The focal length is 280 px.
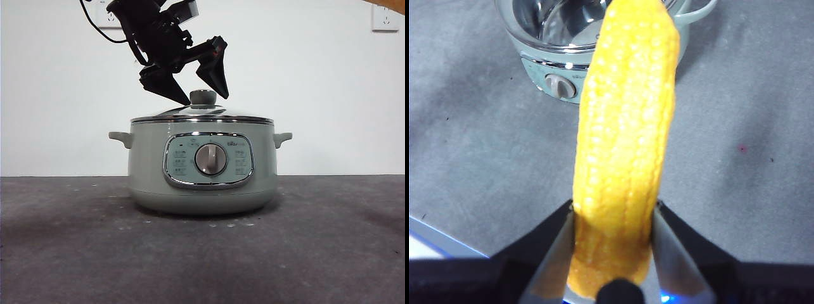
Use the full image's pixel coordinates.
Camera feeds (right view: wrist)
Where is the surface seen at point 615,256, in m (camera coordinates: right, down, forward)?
(0.000, 0.043, 0.117)

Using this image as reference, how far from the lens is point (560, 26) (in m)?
0.433

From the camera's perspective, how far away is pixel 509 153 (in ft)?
1.389

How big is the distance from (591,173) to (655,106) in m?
0.036

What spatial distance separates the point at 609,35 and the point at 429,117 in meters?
0.477

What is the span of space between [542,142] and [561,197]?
3.54 inches

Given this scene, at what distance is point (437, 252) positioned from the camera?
0.396 metres

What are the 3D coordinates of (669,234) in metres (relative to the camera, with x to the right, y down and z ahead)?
(0.019, 0.029, 0.100)

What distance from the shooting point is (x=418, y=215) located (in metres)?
0.410

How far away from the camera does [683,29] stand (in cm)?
34.6

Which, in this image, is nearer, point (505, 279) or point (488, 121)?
point (505, 279)

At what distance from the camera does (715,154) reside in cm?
37.2

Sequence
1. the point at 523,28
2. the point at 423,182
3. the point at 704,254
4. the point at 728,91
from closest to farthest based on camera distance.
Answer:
the point at 704,254 < the point at 523,28 < the point at 728,91 < the point at 423,182

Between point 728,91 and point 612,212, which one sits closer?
point 612,212

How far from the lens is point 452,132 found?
17.84 inches

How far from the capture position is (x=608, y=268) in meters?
0.117

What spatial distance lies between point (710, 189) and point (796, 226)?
0.100 m
